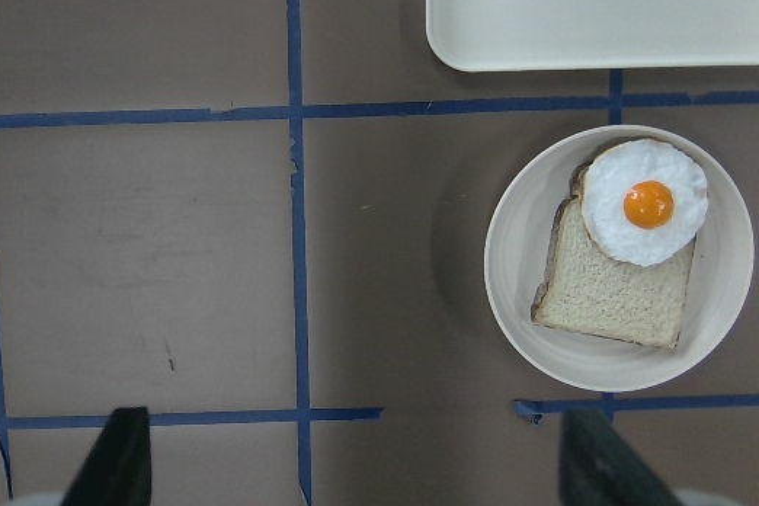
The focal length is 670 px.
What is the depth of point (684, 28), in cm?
50.1
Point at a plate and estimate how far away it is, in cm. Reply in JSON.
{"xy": [518, 255], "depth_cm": 51.8}
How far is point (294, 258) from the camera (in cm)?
52.5
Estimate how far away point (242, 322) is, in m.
0.53
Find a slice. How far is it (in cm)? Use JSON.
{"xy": [608, 297], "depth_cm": 50.6}
